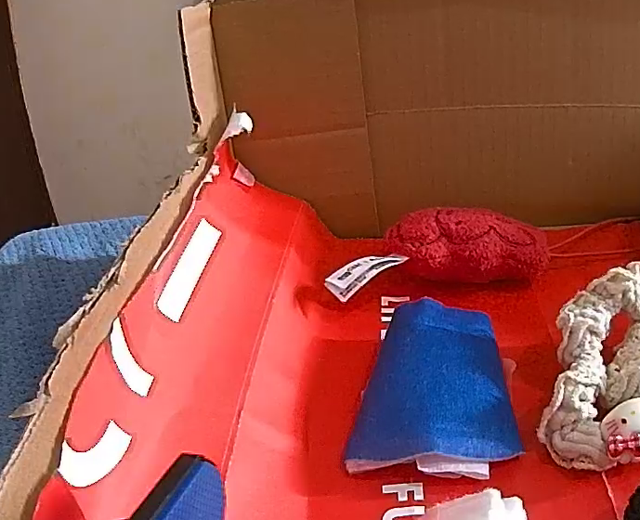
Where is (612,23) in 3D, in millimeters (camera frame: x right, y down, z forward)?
(131, -115, 228)

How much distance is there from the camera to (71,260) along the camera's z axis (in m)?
0.335

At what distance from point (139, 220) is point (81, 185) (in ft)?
3.992

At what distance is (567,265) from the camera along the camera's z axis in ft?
0.820

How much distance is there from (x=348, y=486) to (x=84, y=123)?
4.640ft

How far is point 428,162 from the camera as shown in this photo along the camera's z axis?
0.276 metres

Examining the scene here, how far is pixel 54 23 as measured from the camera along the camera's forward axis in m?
1.238

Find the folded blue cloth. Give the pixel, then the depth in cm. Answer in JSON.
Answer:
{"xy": [435, 396], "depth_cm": 17.1}

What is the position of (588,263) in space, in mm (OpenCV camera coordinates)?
(125, 0, 249)

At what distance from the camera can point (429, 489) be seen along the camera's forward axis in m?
0.158

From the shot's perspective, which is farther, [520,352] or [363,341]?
[363,341]

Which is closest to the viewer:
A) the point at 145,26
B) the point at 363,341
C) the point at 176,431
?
the point at 176,431

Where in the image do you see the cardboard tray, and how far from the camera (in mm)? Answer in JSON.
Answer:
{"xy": [552, 77], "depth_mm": 246}

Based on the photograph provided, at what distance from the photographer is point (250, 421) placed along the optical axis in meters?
0.177

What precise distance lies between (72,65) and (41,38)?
0.125m

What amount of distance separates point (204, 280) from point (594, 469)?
15.4cm

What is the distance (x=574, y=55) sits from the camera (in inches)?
9.41

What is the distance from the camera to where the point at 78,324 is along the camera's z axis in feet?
0.476
